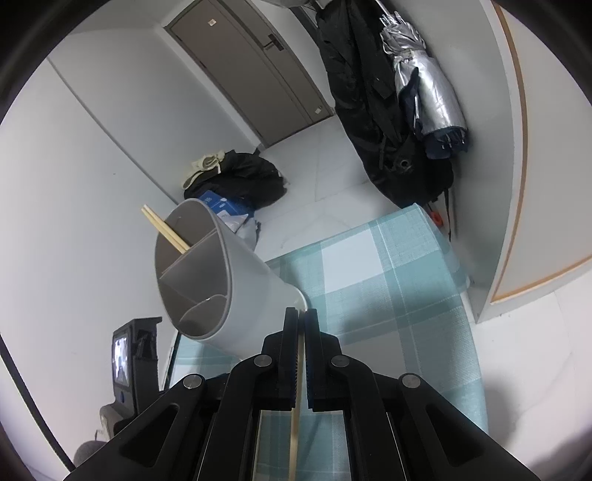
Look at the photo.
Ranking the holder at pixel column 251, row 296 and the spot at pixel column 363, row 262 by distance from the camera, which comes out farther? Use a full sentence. Comparing how far the holder at pixel column 251, row 296 and the spot at pixel column 363, row 262 are from the camera, the farther is the spot at pixel column 363, row 262.
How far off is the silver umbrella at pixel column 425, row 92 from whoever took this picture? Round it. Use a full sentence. Relative to the camera, the silver umbrella at pixel column 425, row 92 sits at a depth of 20 centimetres.
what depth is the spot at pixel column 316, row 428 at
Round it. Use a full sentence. The spot at pixel column 316, row 428 appears at a camera distance of 18 centimetres.
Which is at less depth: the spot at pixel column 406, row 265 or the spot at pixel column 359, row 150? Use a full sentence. The nearer to the camera, of the spot at pixel column 406, row 265 and the spot at pixel column 359, row 150, is the spot at pixel column 406, row 265.
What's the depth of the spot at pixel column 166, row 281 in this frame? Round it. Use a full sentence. From where the picture was taken, the spot at pixel column 166, row 281 is about 22 centimetres away.
